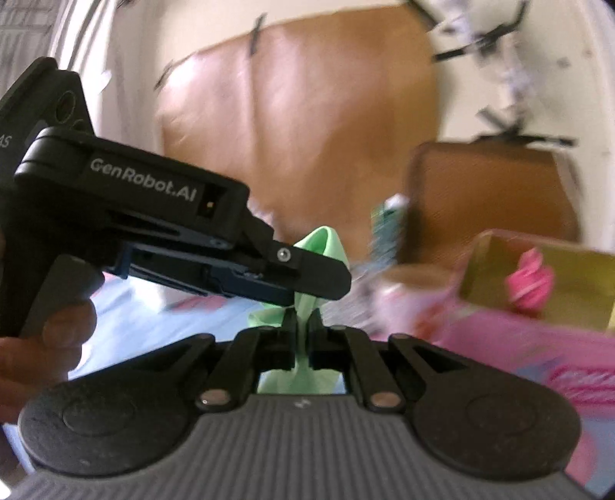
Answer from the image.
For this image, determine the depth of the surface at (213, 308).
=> 12.9 inches.
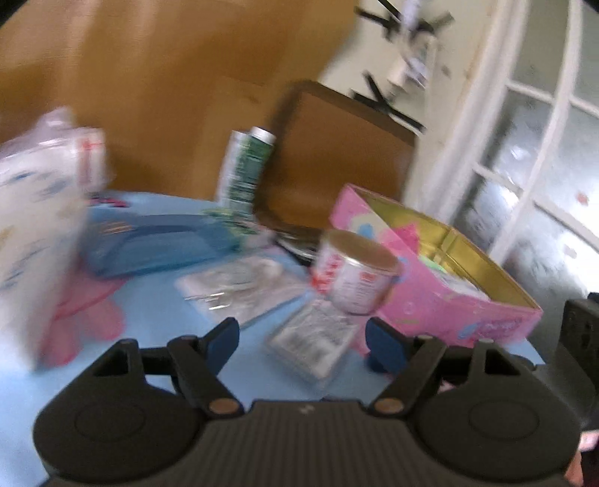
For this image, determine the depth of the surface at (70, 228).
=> 5.6 inches.
